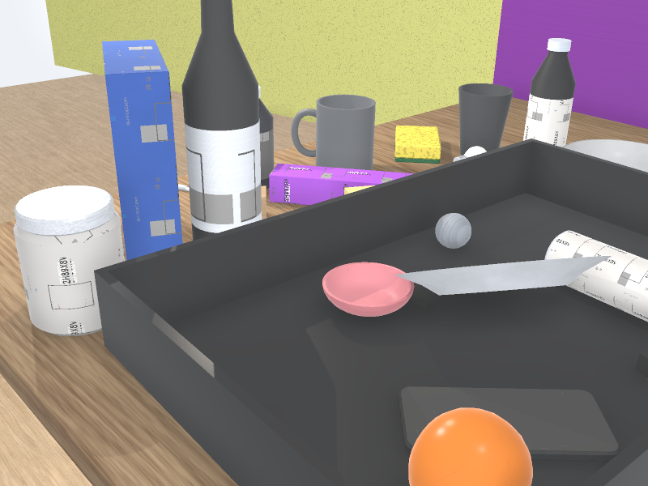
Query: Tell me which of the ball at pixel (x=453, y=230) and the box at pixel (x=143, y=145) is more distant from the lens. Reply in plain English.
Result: The ball sits farther back.
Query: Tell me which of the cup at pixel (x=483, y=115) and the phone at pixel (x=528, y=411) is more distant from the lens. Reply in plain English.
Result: The cup sits farther back.
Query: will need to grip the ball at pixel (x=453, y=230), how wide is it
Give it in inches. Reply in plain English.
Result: I'd say 1.5 in.
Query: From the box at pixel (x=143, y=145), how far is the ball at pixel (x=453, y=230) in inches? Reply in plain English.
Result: It comes to 13.3 in.
